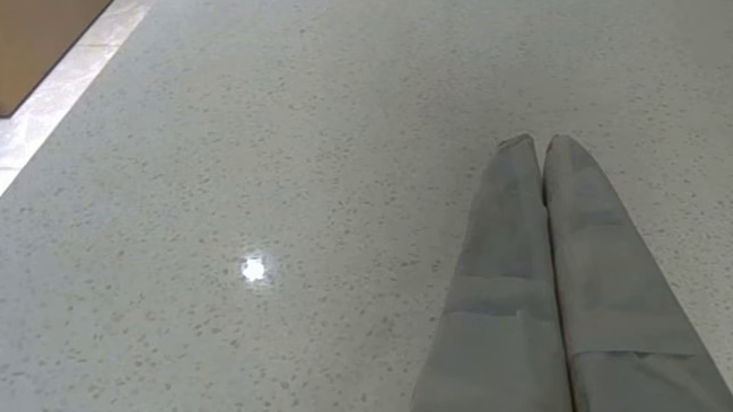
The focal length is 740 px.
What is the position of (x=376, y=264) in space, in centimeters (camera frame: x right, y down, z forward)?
(0.7, 3.3, 41.5)

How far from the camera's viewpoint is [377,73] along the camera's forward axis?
56.4cm

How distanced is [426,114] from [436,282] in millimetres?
160

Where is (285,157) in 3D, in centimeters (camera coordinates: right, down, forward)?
(-5.1, -3.2, 49.7)

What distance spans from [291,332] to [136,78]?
288mm

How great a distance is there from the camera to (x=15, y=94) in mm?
2369

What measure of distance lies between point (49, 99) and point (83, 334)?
7.251 feet

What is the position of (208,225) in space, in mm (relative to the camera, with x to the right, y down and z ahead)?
(-92, 11, 457)

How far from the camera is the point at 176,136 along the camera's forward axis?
526mm

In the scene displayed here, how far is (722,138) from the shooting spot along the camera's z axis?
1.527 ft

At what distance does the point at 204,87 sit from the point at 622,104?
310 mm

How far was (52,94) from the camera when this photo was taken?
8.016 feet

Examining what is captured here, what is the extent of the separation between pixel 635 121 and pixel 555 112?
0.185 feet

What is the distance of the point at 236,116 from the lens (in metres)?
0.536

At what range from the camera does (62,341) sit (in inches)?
16.02

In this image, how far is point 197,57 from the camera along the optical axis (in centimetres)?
60.2

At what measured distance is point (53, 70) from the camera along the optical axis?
2.549m

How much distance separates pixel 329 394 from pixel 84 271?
0.565ft
